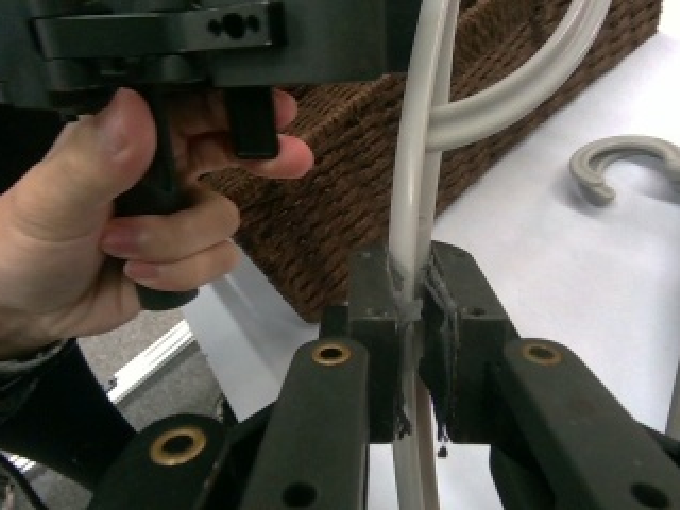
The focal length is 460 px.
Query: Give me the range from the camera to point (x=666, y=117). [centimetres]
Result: It's 30.7 cm away.
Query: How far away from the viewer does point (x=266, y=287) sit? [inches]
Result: I'd estimate 14.3 in.
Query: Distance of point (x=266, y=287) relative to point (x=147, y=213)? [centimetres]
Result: My estimate is 18.6 cm.
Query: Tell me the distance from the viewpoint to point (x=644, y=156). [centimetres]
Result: The depth is 29.4 cm.
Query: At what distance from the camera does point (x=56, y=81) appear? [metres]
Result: Maybe 0.102 m.
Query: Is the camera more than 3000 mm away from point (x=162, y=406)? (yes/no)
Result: No
